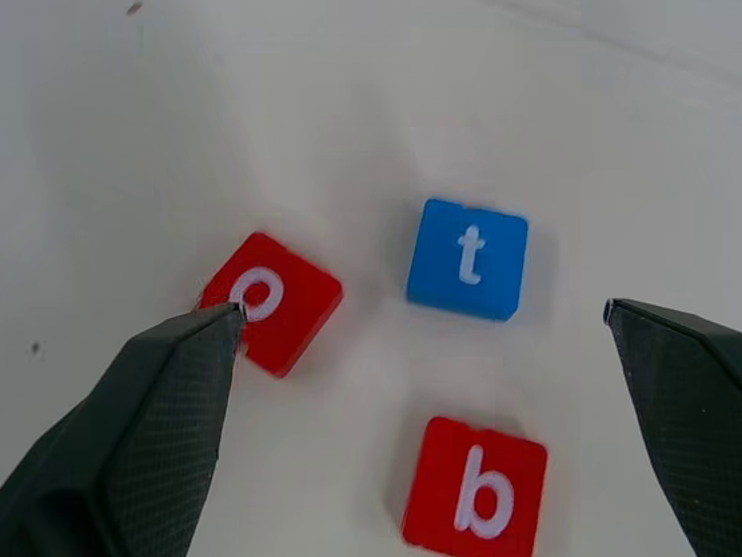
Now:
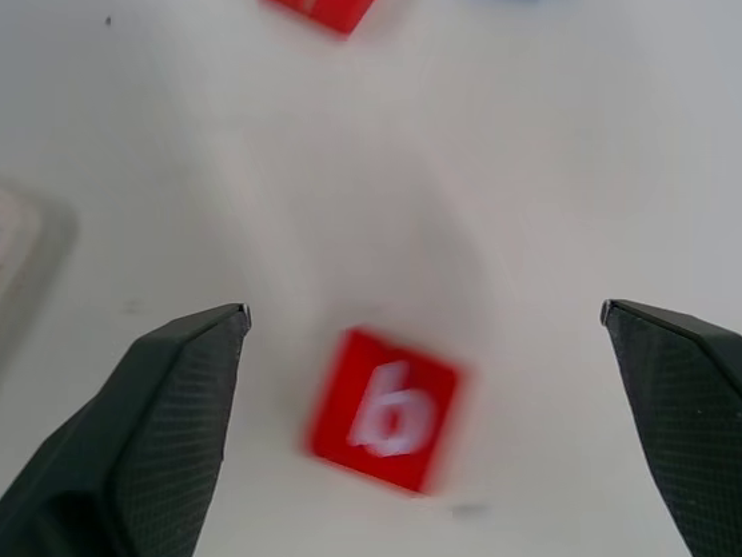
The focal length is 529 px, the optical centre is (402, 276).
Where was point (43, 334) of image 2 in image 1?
out of view
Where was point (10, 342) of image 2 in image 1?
out of view
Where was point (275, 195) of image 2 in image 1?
hidden
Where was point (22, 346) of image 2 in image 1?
out of view
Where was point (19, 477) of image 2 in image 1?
on the gripper
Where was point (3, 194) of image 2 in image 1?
out of view
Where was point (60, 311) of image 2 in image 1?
out of view
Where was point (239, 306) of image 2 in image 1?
on the gripper
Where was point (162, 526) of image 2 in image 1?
on the gripper
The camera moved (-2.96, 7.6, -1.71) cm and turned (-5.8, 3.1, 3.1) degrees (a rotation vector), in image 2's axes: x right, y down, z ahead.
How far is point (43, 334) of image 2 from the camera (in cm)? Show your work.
Match in image 1: out of view, so can't triangulate
Depth ≈ 15.6 cm
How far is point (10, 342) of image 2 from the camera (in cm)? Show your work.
Match in image 1: out of view, so can't triangulate
Depth ≈ 15.5 cm
